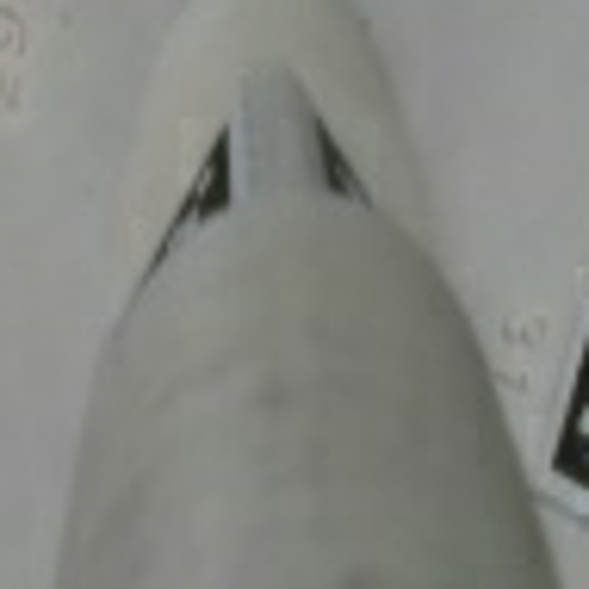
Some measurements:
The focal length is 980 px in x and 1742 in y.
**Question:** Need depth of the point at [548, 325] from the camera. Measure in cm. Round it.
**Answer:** ~16 cm

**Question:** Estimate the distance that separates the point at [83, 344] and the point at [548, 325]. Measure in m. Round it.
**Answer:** ~0.07 m

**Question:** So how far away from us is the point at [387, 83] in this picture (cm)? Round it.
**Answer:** ~15 cm

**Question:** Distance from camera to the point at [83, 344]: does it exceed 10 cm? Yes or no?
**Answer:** Yes

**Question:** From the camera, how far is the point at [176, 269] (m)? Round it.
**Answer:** ~0.08 m

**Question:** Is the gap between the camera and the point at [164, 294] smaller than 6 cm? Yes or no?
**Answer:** No

